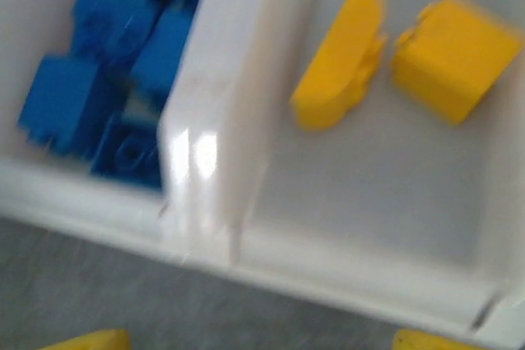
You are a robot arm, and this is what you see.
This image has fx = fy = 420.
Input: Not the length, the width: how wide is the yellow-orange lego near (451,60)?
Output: 3.9 centimeters.
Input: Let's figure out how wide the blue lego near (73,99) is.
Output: 3.7 centimeters.
